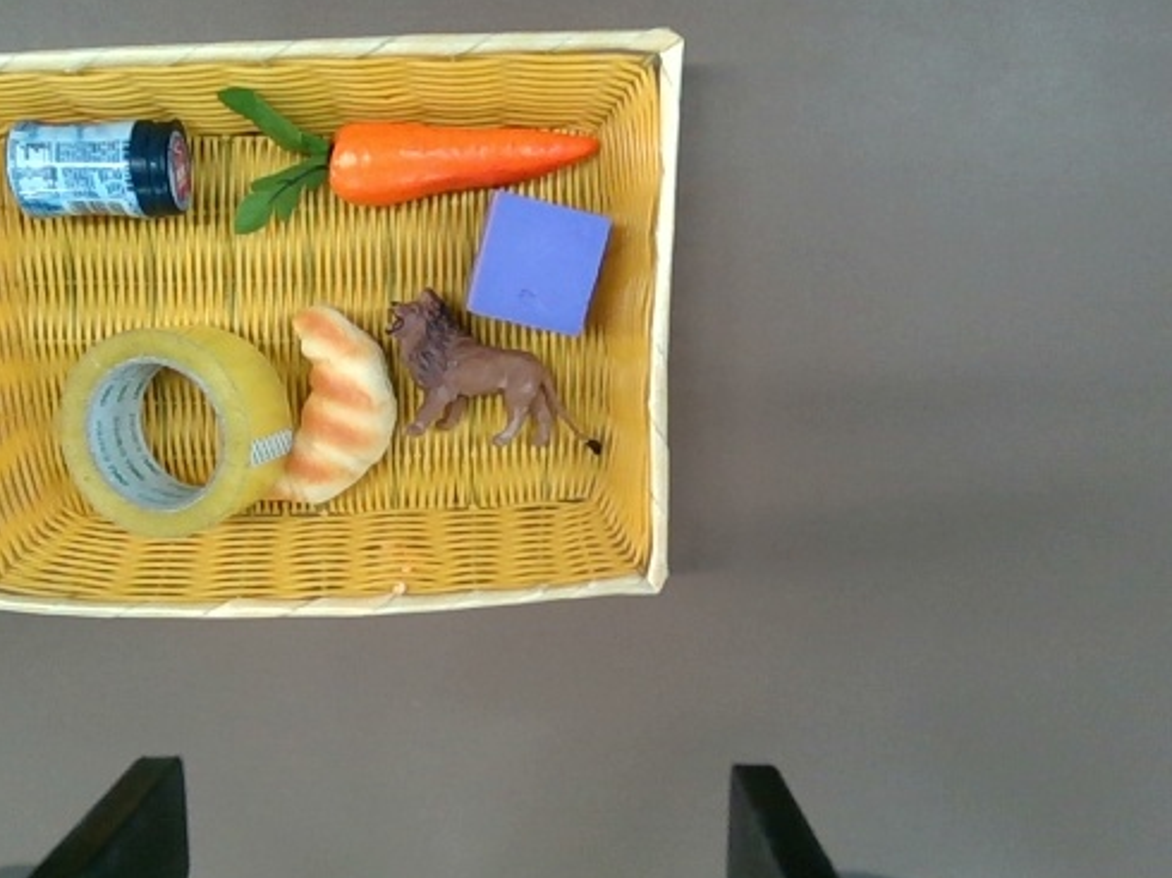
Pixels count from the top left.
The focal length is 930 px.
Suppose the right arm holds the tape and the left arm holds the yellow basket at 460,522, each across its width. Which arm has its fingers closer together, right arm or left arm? right arm
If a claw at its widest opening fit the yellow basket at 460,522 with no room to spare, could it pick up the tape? yes
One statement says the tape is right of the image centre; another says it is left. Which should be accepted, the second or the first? the second
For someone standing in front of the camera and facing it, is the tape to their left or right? right
